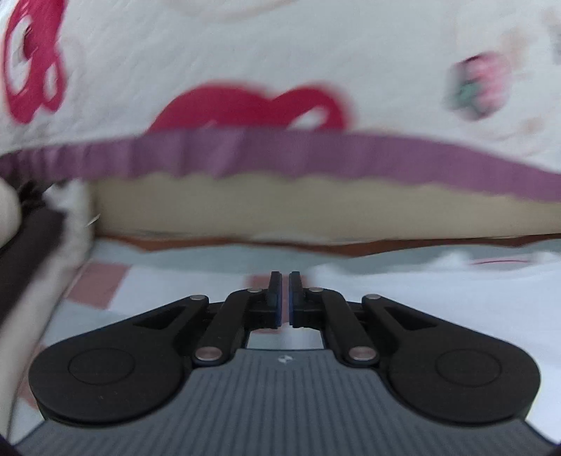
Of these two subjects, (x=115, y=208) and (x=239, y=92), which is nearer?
(x=239, y=92)

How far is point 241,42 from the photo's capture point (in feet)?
0.574

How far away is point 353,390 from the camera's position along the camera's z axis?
0.156 feet

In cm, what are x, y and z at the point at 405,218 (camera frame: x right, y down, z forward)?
(13.3, 0.0, 26.4)

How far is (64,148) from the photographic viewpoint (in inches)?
8.68

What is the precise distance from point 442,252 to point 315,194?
173 mm

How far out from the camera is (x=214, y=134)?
221mm

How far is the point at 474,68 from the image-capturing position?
164 millimetres

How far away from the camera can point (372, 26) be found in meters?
0.161

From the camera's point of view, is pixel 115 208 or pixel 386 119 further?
pixel 115 208

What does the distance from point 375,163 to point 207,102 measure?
0.162 meters

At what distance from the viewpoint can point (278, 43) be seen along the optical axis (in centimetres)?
17.5

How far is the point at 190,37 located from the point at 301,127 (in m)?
0.128

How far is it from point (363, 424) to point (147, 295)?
0.252m

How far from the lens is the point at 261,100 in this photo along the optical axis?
0.204 m

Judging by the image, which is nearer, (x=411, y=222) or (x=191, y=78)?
(x=191, y=78)

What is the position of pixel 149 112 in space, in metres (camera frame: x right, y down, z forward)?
(-0.127, -0.100, 0.208)

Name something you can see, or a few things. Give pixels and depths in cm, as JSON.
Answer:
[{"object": "quilt", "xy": [245, 53], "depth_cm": 18.0}, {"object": "white garment", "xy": [403, 291], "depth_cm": 22.2}, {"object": "checked sheet", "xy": [105, 281], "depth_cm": 24.4}]
